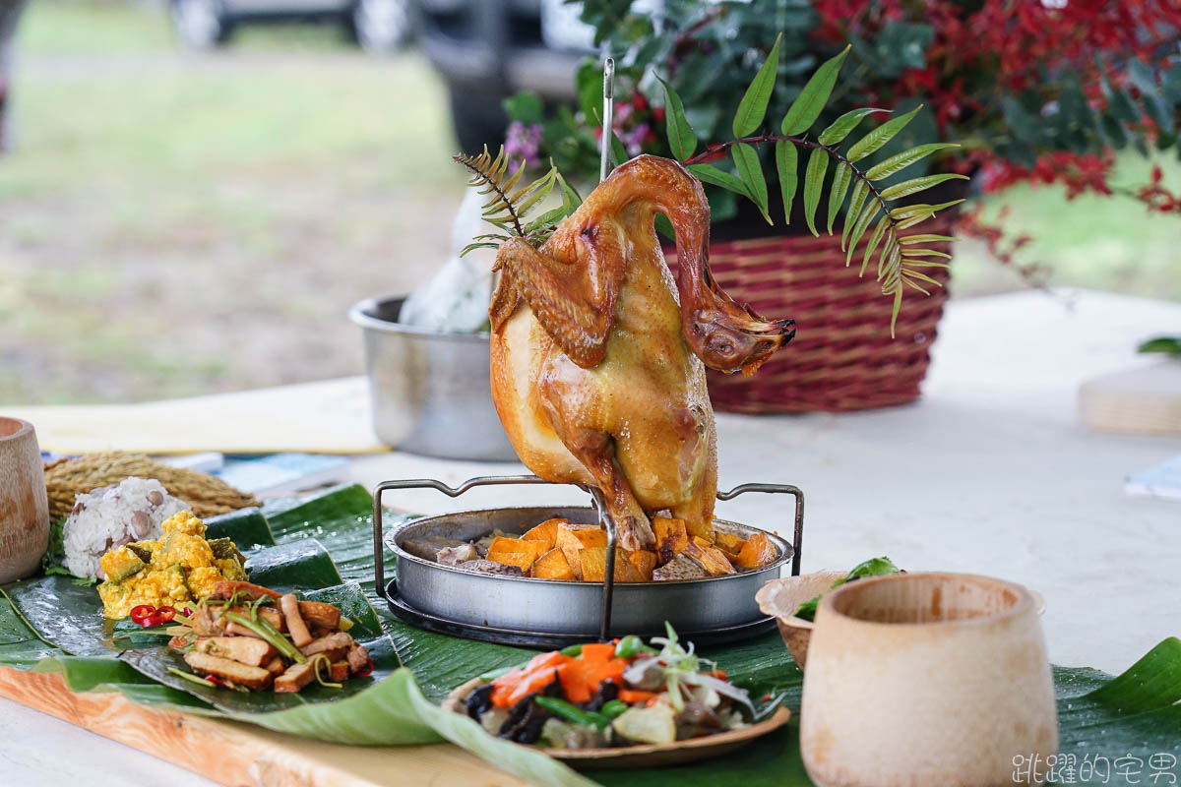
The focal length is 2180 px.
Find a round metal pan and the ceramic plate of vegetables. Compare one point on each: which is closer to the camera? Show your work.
Round metal pan: pixel (567, 595), depth ≈ 135.8 cm
Ceramic plate of vegetables: pixel (619, 704), depth ≈ 122.8 cm
Compare the depths: 122.8 < 135.8
Closer: ceramic plate of vegetables
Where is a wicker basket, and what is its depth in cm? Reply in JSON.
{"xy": [825, 326], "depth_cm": 210.1}
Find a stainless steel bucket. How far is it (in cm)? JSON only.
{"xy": [429, 388], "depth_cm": 193.7}
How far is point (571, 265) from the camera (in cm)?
139.5
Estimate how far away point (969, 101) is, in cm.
205.1
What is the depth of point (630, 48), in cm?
206.2
